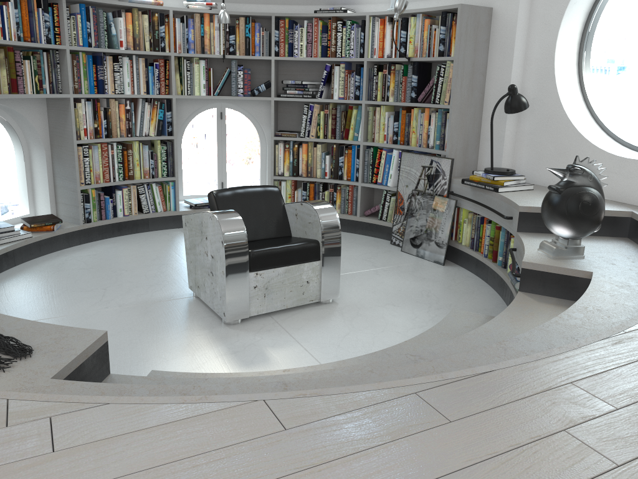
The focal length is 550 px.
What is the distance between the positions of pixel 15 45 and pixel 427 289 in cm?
357

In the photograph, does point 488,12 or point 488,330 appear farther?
point 488,12

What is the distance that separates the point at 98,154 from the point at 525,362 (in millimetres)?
4287

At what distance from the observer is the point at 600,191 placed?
9.80 ft

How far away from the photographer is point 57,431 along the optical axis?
1.16 m

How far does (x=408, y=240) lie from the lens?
484 cm

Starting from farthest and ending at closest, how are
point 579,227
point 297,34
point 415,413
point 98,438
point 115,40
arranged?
1. point 297,34
2. point 115,40
3. point 579,227
4. point 415,413
5. point 98,438

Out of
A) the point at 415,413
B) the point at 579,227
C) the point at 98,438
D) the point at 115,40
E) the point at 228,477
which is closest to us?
the point at 228,477

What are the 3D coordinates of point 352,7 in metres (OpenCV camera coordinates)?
(0.32, -2.08, 5.34)

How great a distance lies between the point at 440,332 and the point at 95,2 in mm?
3893

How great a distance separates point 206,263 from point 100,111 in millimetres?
2219

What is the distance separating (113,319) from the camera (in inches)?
132

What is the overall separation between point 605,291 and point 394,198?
2.70 metres

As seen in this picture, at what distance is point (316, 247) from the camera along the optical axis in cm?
353

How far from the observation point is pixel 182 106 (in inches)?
218

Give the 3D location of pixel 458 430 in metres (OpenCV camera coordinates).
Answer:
(0.30, 0.45, 1.20)

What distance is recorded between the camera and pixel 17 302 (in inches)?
140

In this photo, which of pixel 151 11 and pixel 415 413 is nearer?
pixel 415 413

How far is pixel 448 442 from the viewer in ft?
3.80

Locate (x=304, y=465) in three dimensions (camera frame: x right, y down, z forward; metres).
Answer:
(-0.03, 0.47, 1.08)

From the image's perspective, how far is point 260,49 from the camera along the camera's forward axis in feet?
17.3

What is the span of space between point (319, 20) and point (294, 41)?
0.30 metres

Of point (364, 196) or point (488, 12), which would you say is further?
point (364, 196)
